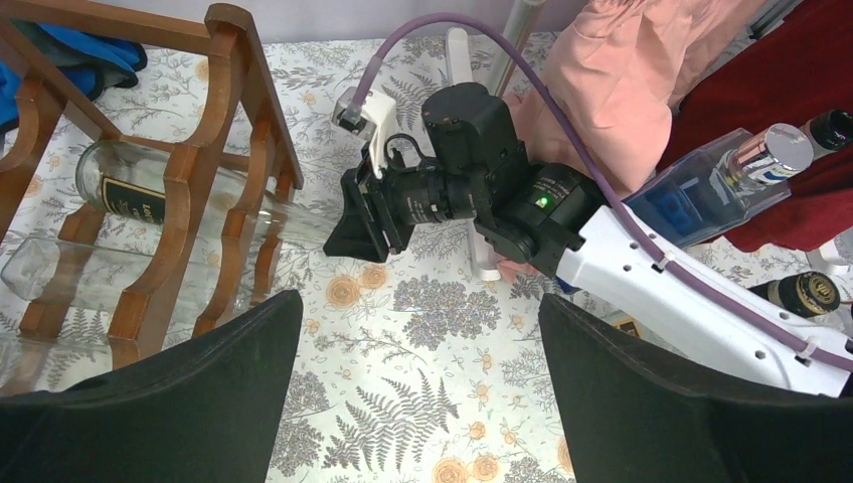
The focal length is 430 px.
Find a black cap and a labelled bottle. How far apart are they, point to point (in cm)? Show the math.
Black cap: pixel (830, 126), depth ≈ 30.8 cm
Labelled bottle: pixel (720, 185), depth ≈ 30.1 cm
Offset across the image ≈ 9.4 cm
Depth offset = 30.8 - 30.1 = 0.7 cm
Distance = √(offset across the image² + depth offset²) = √(9.4² + 0.7²) = 9.4 cm
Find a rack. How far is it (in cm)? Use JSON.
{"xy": [223, 39], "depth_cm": 29.3}
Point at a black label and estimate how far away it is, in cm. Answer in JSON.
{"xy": [132, 201], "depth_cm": 45.6}
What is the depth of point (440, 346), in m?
0.512
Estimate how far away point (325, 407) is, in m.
0.476
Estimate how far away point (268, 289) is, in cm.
48.1
